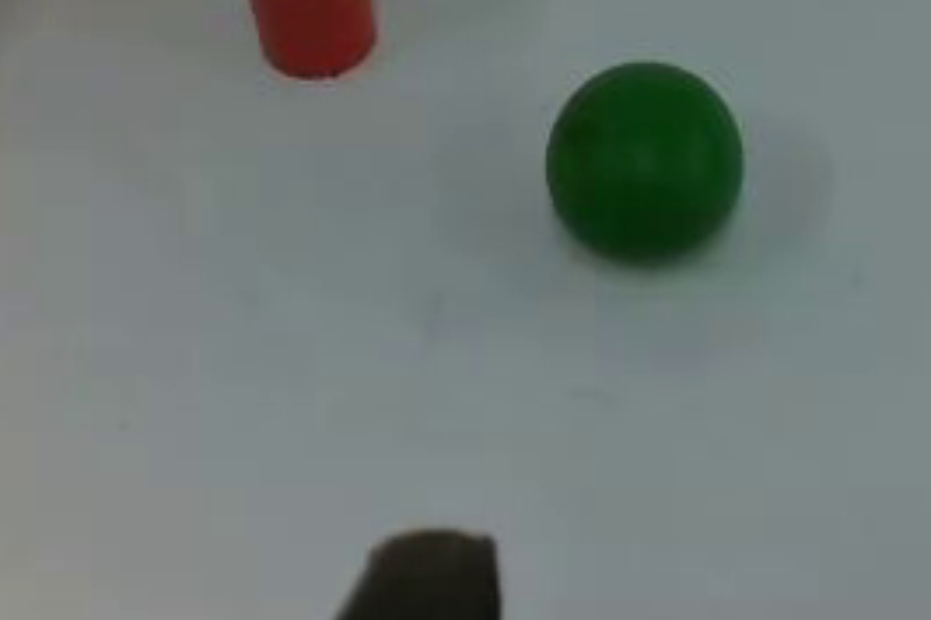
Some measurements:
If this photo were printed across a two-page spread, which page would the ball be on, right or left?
right
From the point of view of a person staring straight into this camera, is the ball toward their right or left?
left
